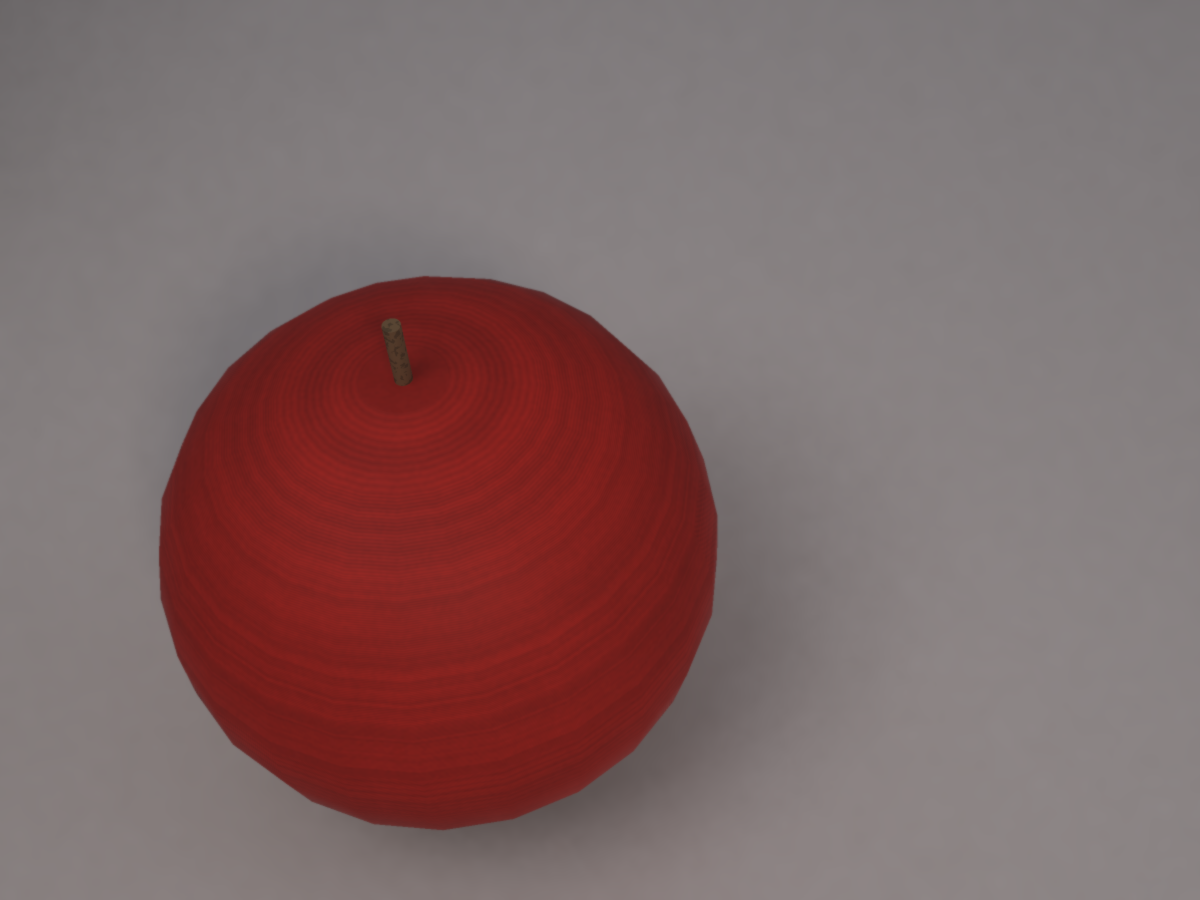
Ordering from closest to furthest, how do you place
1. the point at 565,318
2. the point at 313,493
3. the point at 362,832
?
the point at 313,493, the point at 565,318, the point at 362,832

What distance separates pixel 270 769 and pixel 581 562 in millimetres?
56

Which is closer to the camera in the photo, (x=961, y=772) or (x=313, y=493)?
(x=313, y=493)

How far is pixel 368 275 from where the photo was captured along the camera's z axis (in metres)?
0.327

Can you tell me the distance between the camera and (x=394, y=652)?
0.193 metres

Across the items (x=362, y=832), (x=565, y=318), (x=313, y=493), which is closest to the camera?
(x=313, y=493)

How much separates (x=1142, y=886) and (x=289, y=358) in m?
0.149

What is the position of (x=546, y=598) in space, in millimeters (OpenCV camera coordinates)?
(-7, 19, 196)

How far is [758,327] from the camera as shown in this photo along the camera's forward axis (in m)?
0.311

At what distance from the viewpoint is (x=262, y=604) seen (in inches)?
7.77

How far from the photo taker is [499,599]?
0.194 metres

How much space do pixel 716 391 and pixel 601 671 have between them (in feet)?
0.356

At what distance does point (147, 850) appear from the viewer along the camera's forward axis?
246 mm

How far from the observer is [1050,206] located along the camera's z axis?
0.328m

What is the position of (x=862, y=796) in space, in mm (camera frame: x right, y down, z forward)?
(42, 55, 245)

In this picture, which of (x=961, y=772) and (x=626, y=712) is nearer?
(x=626, y=712)

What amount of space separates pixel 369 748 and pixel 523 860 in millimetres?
52

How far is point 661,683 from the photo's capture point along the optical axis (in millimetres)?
215

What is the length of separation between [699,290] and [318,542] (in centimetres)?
14.3

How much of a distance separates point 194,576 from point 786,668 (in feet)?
0.341

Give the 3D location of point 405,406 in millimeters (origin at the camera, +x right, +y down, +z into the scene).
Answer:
(-25, -6, 200)

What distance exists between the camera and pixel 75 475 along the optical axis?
297 mm
